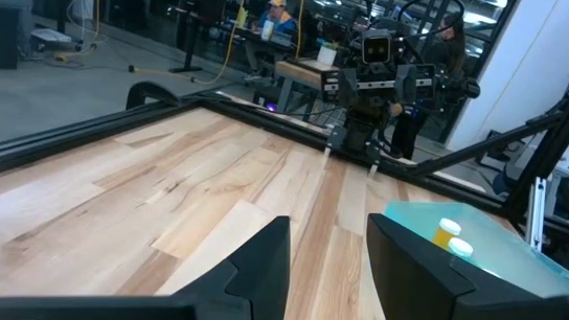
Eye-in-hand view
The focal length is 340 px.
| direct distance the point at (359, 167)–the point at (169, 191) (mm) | 426 |
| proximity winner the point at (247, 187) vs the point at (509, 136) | point at (247, 187) |
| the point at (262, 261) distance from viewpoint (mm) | 72 |
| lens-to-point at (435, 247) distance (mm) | 77 |
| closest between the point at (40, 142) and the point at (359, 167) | point at (40, 142) |
